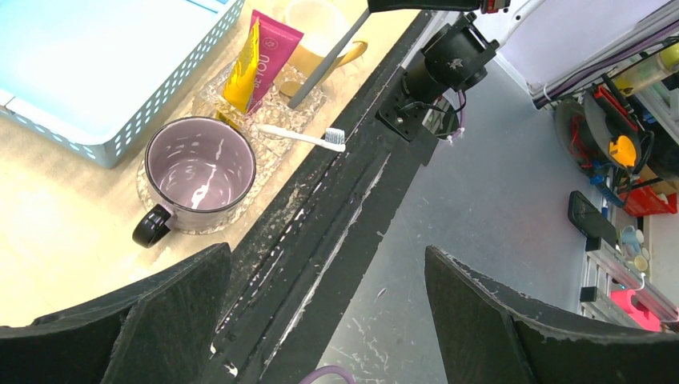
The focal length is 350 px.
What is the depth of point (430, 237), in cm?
49.6
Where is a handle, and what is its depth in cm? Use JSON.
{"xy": [151, 230], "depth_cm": 27.1}
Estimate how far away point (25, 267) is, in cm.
28.7
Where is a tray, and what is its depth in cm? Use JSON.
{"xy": [95, 68], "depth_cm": 36.0}
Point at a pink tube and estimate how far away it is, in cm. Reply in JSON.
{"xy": [279, 36], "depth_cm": 30.4}
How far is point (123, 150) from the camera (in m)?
0.335
